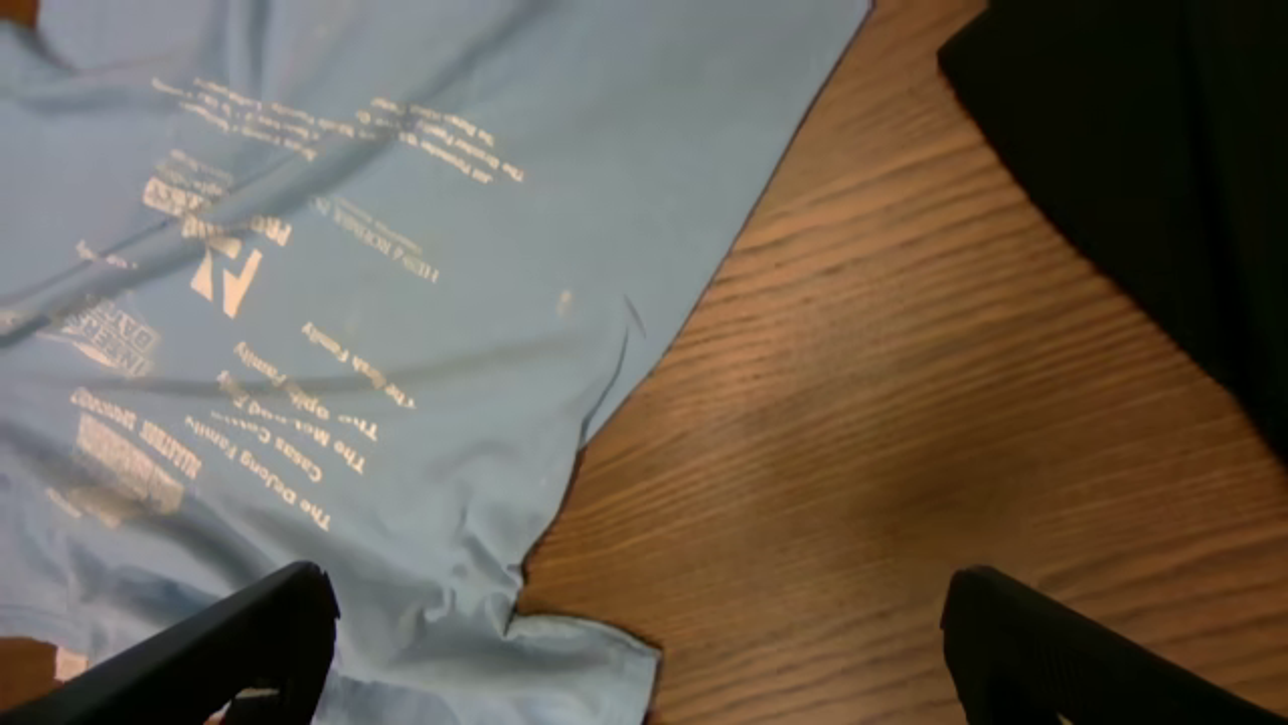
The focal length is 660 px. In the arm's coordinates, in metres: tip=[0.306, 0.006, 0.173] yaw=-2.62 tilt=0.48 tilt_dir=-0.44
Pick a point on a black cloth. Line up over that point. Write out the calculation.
Black cloth: at (1123, 91)
Going straight down, the gripper lands at: (768, 428)
Error right in the image ≈ 0.121 m
Error up in the image ≈ 0.124 m
Image right, in the arm's axes = (cos(yaw), sin(yaw)) = (cos(-2.62), sin(-2.62)) = (-0.867, -0.498)
Image up, in the arm's axes = (-sin(yaw), cos(yaw)) = (0.498, -0.867)
Move = error right * image right + error up * image up = 0.121 * (-0.867, -0.498) + 0.124 * (0.498, -0.867) = (-0.043, -0.168) m
New position = tip + move = (0.306, 0.006) + (-0.043, -0.168) = (0.263, -0.162) m
Length of the move = sqrt((-0.043)^2 + (-0.168)^2) = 0.173 m
Lined up before moving (within 0.02 m)? 0.173 >= 0.02, so no
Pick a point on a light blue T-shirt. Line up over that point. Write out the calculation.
Light blue T-shirt: at (373, 212)
Going straight down, the gripper lands at: (768, 428)
Error right in the image ≈ -0.198 m
Error up in the image ≈ 0.100 m
Image right, in the arm's axes = (cos(yaw), sin(yaw)) = (cos(-2.62), sin(-2.62)) = (-0.867, -0.498)
Image up, in the arm's axes = (-sin(yaw), cos(yaw)) = (0.498, -0.867)
Move = error right * image right + error up * image up = -0.198 * (-0.867, -0.498) + 0.100 * (0.498, -0.867) = (0.221, 0.012) m
New position = tip + move = (0.306, 0.006) + (0.221, 0.012) = (0.527, 0.018) m
Length of the move = sqrt(0.221^2 + 0.012^2) = 0.221 m
Lined up before moving (within 0.02 m)? 0.221 >= 0.02, so no
